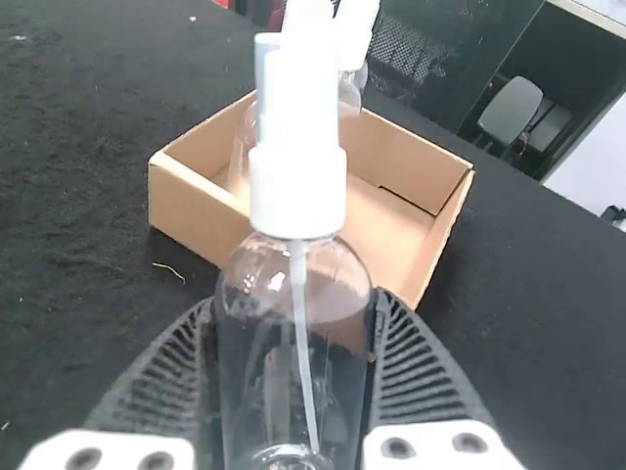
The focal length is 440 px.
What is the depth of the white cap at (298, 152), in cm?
9.3
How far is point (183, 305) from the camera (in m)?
0.231
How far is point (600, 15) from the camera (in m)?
0.846
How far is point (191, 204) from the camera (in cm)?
23.1
